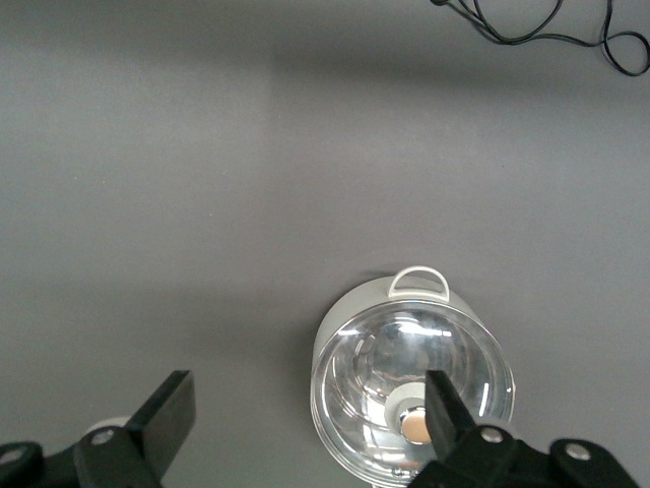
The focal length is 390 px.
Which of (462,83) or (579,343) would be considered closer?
(462,83)

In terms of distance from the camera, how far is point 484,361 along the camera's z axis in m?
0.505

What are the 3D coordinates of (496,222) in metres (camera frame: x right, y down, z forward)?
(0.244, -0.034, 0.567)

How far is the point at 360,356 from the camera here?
0.583 metres

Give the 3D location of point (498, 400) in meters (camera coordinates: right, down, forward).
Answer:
(0.215, 0.195, 0.492)

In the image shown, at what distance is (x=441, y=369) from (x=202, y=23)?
59.8 centimetres

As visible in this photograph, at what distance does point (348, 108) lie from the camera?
550mm

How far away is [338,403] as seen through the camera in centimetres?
49.8

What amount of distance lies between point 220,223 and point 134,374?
27.7 cm

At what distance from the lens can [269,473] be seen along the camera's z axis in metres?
0.628

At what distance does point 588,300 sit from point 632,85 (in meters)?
0.307

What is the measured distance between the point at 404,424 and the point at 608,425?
41.3 cm

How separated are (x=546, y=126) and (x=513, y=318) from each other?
0.281 m

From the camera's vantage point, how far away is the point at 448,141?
55.4cm

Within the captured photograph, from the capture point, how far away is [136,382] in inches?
23.98

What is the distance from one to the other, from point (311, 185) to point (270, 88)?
14.5 centimetres

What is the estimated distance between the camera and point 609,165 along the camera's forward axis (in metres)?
0.553

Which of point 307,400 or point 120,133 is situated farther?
point 307,400

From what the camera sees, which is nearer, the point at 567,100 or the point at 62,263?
the point at 567,100

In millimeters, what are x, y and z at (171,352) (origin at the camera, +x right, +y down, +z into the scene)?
(-241, 164, 601)

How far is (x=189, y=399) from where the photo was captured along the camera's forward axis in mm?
149
